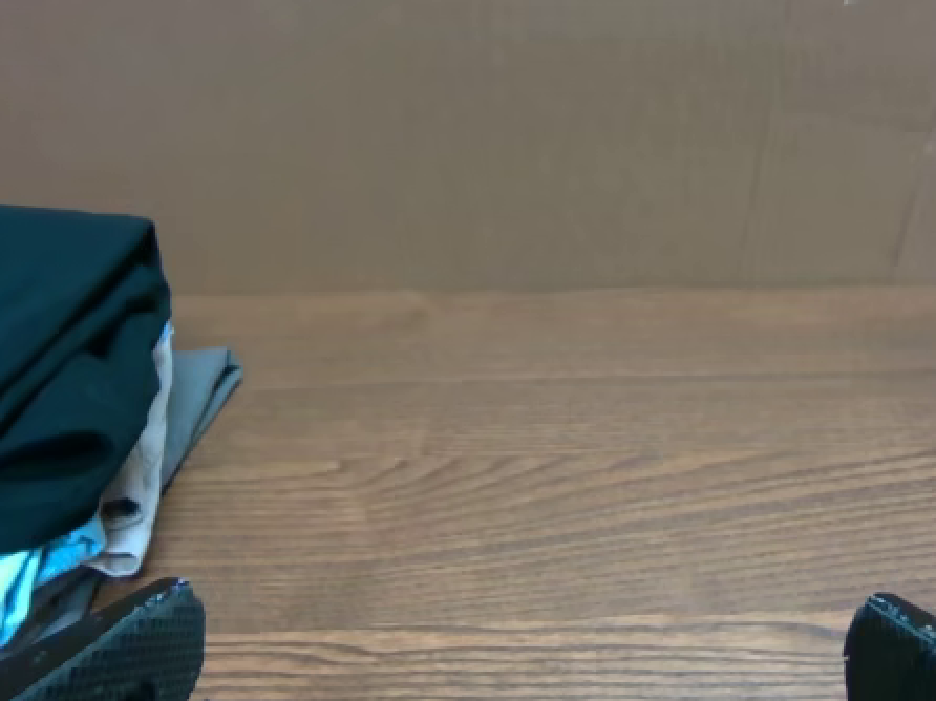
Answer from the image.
Measured sideways from the fingers, the position of the black fabric at (13, 294) is 240 mm left.
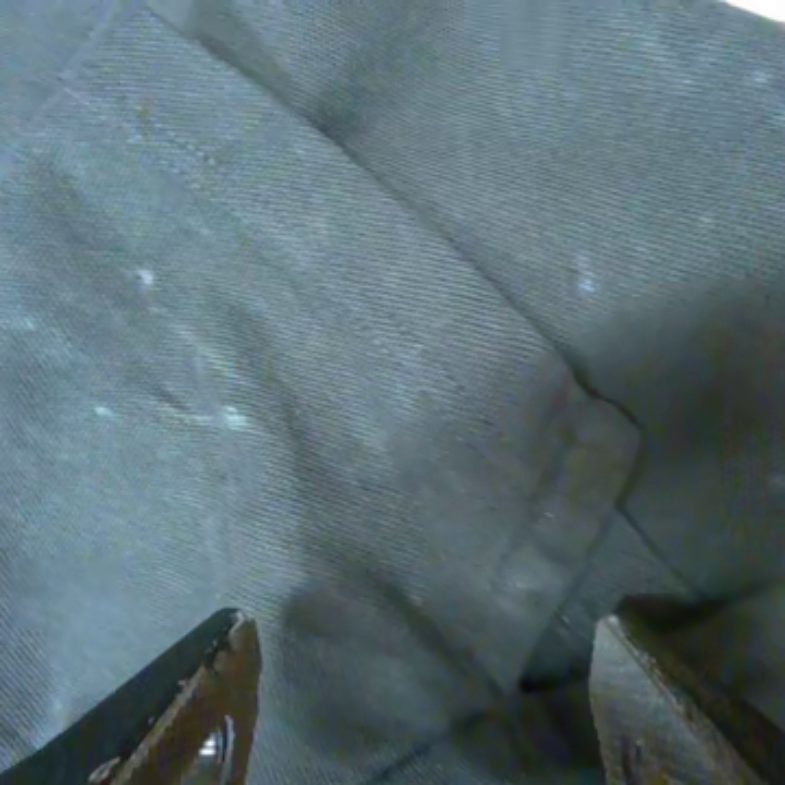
Measured sideways from the fingers, the position of the fabric at (644, 304) is 35 mm right.
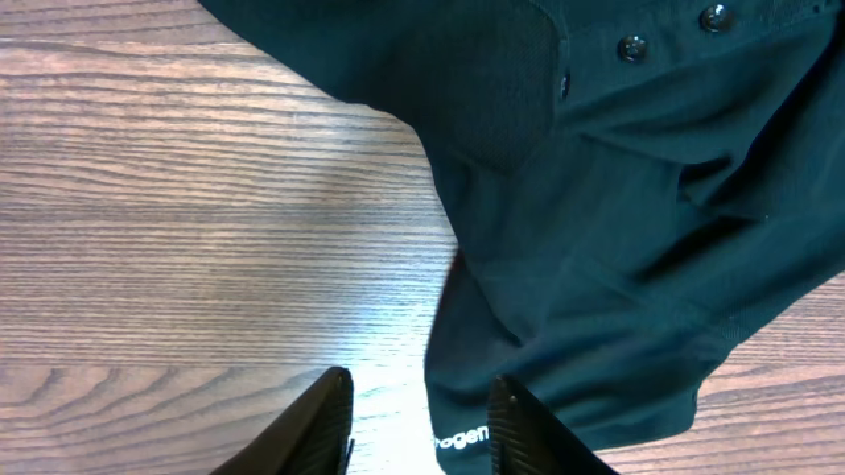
Measured sideways from the fingers, the position of the fabric at (638, 178) is 100 mm right.
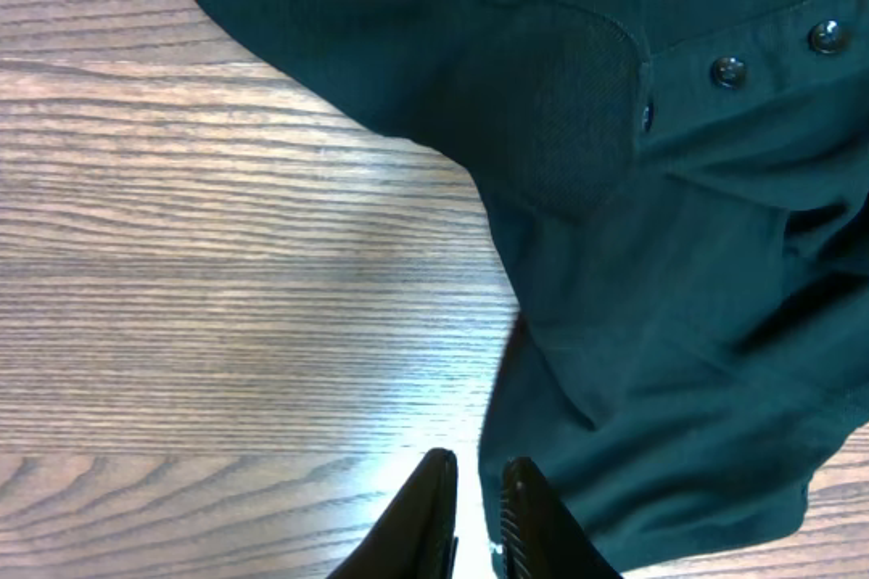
Measured sideways from the fingers, the position of the fabric at (744, 230) is 101 mm right.
